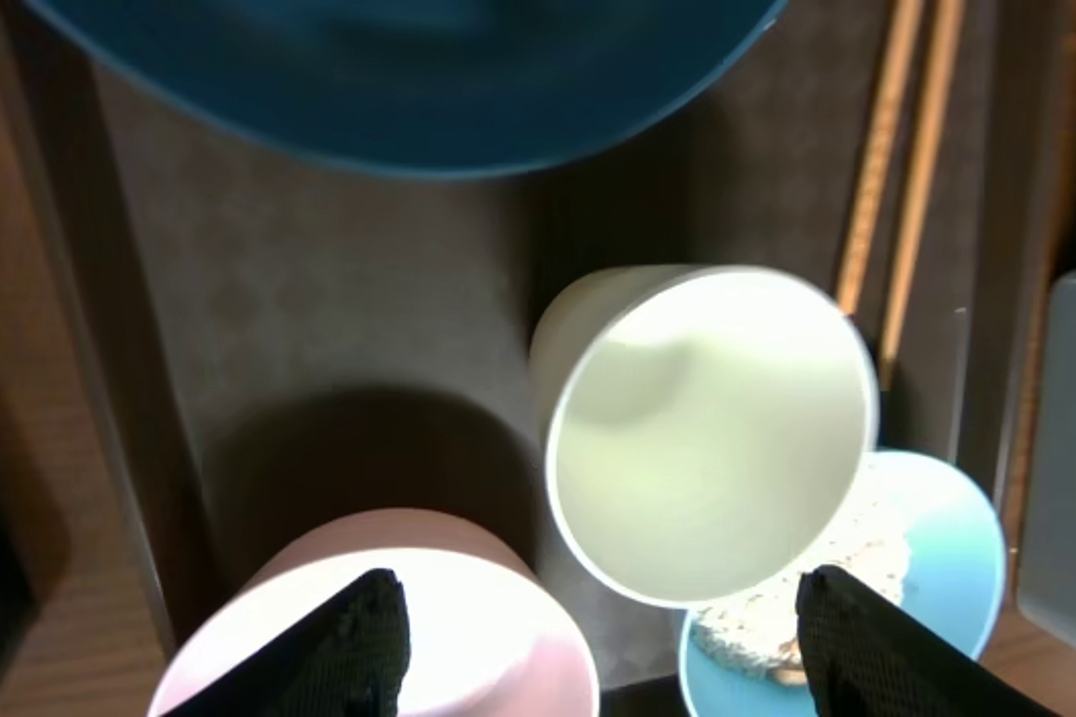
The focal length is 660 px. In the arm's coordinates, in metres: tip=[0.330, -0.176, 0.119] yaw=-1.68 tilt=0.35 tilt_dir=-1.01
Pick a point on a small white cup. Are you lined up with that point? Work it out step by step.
Small white cup: pixel (704, 367)
Spot straight below the gripper: (538, 489)
Offset right in the picture ≈ 0.064 m
Offset up in the picture ≈ 0.008 m
Picture right, in the arm's axes = (cos(yaw), sin(yaw)) = (cos(-1.68), sin(-1.68)) = (-0.109, -0.994)
Picture up, in the arm's axes = (-sin(yaw), cos(yaw)) = (0.994, -0.109)
Move = offset right · picture right + offset up · picture up = 0.064 · (-0.109, -0.994) + 0.008 · (0.994, -0.109) = (0.001, -0.064) m
Goal = tip + move = (0.330, -0.176) + (0.001, -0.064) = (0.331, -0.240) m
Length of the move = √(0.001² + (-0.064)²) = 0.064 m
Lined up (within 0.02 m)? 0.064 ≥ 0.02, so no
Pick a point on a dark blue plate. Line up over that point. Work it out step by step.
Dark blue plate: pixel (414, 88)
Spot straight below the gripper: (538, 489)
Offset right in the picture ≈ -0.018 m
Offset up in the picture ≈ 0.085 m
Picture right, in the arm's axes = (cos(yaw), sin(yaw)) = (cos(-1.68), sin(-1.68)) = (-0.109, -0.994)
Picture up, in the arm's axes = (-sin(yaw), cos(yaw)) = (0.994, -0.109)
Move = offset right · picture right + offset up · picture up = -0.018 · (-0.109, -0.994) + 0.085 · (0.994, -0.109) = (0.086, 0.009) m
Goal = tip + move = (0.330, -0.176) + (0.086, 0.009) = (0.416, -0.167) m
Length of the move = √(0.086² + 0.009²) = 0.086 m
Already lined up (within 0.02 m)? 0.086 ≥ 0.02, so no
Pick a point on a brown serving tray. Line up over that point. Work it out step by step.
Brown serving tray: pixel (304, 298)
Spot straight below the gripper: (538, 489)
Offset right in the picture ≈ -0.051 m
Offset up in the picture ≈ 0.029 m
Picture right, in the arm's axes = (cos(yaw), sin(yaw)) = (cos(-1.68), sin(-1.68)) = (-0.109, -0.994)
Picture up, in the arm's axes = (-sin(yaw), cos(yaw)) = (0.994, -0.109)
Move = offset right · picture right + offset up · picture up = -0.051 · (-0.109, -0.994) + 0.029 · (0.994, -0.109) = (0.034, 0.048) m
Goal = tip + move = (0.330, -0.176) + (0.034, 0.048) = (0.364, -0.128) m
Length of the move = √(0.034² + 0.048²) = 0.059 m
Already lined up (within 0.02 m)? 0.059 ≥ 0.02, so no
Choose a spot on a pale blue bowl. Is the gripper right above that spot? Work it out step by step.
Pale blue bowl: pixel (740, 703)
Spot straight below the gripper: (538, 489)
Offset right in the picture ≈ 0.084 m
Offset up in the picture ≈ -0.118 m
Picture right, in the arm's axes = (cos(yaw), sin(yaw)) = (cos(-1.68), sin(-1.68)) = (-0.109, -0.994)
Picture up, in the arm's axes = (-sin(yaw), cos(yaw)) = (0.994, -0.109)
Move = offset right · picture right + offset up · picture up = 0.084 · (-0.109, -0.994) + (-0.118) · (0.994, -0.109) = (-0.126, -0.071) m
Goal = tip + move = (0.330, -0.176) + (-0.126, -0.071) = (0.204, -0.247) m
Length of the move = √((-0.126)² + (-0.071)²) = 0.145 m
Lined up (within 0.02 m)? 0.145 ≥ 0.02, so no
